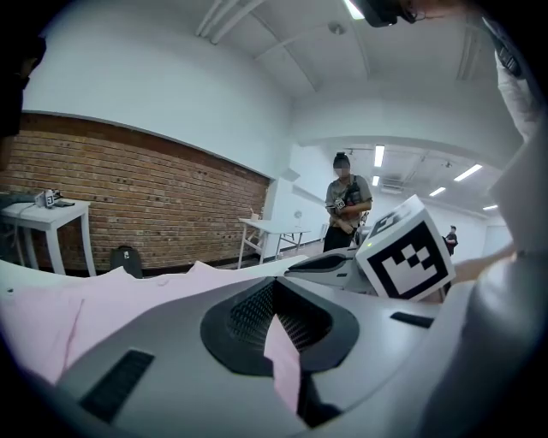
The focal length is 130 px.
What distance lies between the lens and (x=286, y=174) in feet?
6.523

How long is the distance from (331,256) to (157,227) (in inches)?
59.04

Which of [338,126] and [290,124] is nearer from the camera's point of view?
[338,126]

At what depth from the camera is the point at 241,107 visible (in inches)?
50.00

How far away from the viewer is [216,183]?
1.429 meters

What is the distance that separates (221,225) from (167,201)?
70.8 cm

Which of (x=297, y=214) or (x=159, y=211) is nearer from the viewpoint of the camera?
(x=159, y=211)

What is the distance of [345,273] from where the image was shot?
0.118m

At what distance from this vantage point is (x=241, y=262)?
1.906 m

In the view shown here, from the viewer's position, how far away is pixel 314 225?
125.39 inches

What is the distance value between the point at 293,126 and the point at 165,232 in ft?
7.853

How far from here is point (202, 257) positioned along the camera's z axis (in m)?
1.459

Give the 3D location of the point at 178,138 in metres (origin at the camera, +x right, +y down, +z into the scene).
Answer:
(-0.865, -0.710, 0.911)

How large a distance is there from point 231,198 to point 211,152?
62.7 centimetres

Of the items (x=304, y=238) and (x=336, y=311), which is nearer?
(x=336, y=311)

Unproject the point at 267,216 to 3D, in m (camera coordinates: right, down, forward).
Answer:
(-0.088, 0.022, 2.062)

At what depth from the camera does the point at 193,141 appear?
1025 mm

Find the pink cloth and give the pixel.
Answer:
(283, 364)
